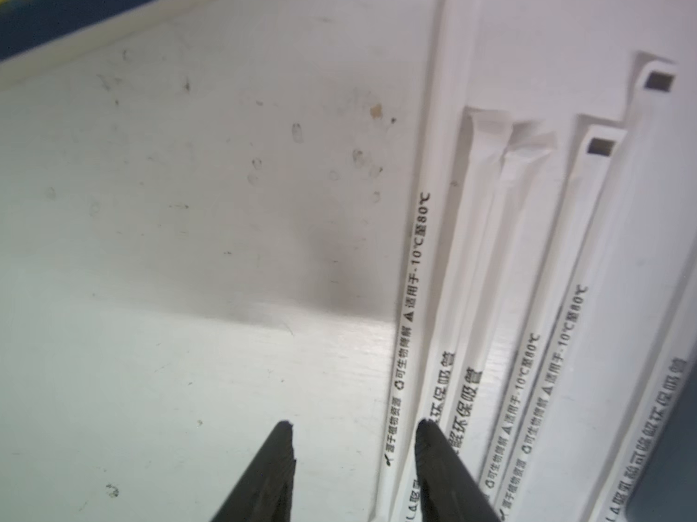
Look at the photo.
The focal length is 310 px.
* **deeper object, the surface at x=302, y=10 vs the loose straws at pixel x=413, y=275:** the loose straws at pixel x=413, y=275
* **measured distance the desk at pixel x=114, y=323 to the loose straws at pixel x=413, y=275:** 118 mm
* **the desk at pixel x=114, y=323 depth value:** 126 mm
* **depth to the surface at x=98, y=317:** 126 mm
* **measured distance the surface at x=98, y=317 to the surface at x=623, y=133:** 202 mm
